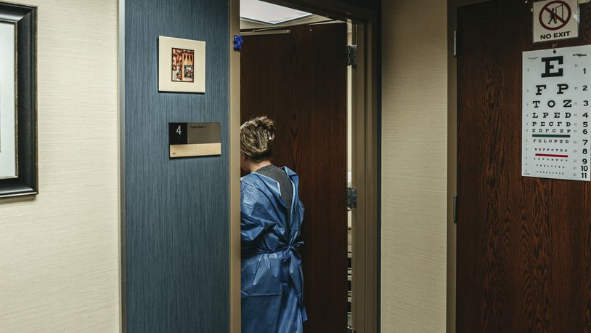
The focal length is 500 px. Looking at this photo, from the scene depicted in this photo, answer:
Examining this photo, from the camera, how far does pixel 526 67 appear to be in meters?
2.10

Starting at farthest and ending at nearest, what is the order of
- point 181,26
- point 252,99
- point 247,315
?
point 252,99 > point 247,315 > point 181,26

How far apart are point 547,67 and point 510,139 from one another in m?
0.33

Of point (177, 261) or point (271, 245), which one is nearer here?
point (177, 261)

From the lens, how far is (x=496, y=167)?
86.8 inches

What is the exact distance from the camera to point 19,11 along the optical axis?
138 centimetres

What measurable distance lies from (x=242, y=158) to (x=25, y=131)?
48.0 inches

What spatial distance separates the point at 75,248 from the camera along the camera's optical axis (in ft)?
5.02

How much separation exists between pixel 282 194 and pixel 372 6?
3.63 feet

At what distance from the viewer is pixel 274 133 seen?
8.50 feet

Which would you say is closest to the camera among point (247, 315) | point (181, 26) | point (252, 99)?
point (181, 26)

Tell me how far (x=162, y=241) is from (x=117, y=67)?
61cm

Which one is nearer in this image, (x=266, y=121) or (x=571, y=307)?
(x=571, y=307)

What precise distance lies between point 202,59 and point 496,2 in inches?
51.7

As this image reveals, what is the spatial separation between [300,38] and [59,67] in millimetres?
1434

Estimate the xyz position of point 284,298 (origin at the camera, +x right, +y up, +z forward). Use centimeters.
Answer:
(-5, -63, 237)

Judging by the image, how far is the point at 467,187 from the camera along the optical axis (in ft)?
7.63

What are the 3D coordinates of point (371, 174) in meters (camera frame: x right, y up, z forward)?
(0.40, -0.04, 2.63)

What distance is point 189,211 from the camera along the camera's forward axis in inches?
71.2

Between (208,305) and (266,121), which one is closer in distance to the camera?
(208,305)

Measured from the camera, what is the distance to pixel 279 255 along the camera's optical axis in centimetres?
232

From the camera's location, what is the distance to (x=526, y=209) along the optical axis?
6.93ft

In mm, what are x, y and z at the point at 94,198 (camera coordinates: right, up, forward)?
(-640, -101, 1579)
